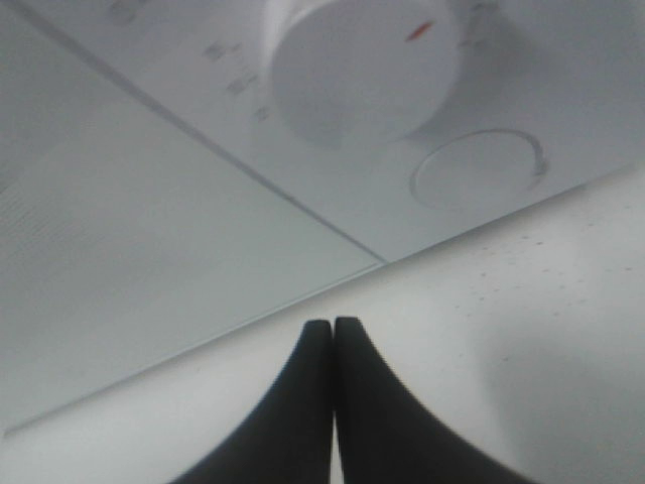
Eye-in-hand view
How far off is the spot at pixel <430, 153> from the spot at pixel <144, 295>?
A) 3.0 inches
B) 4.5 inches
B
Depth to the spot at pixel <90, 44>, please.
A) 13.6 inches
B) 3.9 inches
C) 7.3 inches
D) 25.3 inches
B
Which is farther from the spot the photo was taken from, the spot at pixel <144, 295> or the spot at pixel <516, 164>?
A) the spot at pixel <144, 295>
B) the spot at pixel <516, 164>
A
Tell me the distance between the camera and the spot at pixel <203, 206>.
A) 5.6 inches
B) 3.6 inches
A
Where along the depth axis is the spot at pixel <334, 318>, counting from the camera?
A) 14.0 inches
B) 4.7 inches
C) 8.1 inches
C
